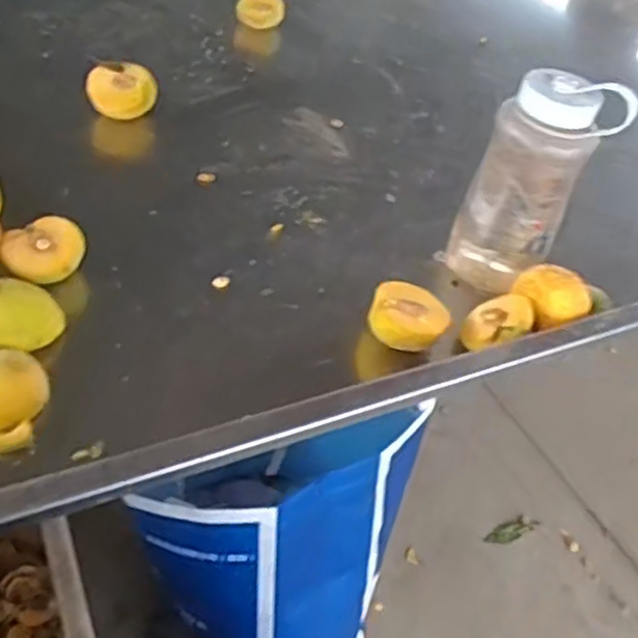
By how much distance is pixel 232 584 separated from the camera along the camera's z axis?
637mm

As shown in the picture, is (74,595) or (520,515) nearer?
(74,595)

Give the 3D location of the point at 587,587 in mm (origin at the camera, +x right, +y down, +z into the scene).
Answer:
(330, 330, 912)

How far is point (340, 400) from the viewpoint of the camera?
1.741 feet

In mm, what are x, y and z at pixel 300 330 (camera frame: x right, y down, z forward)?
(-16, 10, 629)

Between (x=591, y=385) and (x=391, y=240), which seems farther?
(x=591, y=385)

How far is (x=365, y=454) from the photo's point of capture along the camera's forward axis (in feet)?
2.075

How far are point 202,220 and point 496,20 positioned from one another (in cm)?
64.6

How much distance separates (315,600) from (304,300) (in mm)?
273

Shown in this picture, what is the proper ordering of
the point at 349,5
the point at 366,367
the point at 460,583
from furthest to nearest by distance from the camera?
1. the point at 349,5
2. the point at 460,583
3. the point at 366,367

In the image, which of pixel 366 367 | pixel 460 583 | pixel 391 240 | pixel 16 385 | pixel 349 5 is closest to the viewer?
pixel 16 385

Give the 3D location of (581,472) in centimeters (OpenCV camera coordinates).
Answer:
(36.4, 21.3, 102.6)

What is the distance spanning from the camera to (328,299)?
25.82 inches

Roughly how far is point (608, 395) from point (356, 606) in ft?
1.869

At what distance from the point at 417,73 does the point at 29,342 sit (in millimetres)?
644

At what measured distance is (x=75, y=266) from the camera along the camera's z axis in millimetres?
617

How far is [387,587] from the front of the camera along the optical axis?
0.869 m

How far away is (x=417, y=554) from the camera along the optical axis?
2.958ft

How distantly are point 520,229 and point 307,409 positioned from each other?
265 millimetres

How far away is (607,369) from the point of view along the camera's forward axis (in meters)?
1.134

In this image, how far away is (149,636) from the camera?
0.799 metres

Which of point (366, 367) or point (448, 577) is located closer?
point (366, 367)

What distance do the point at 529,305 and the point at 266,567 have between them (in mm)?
309
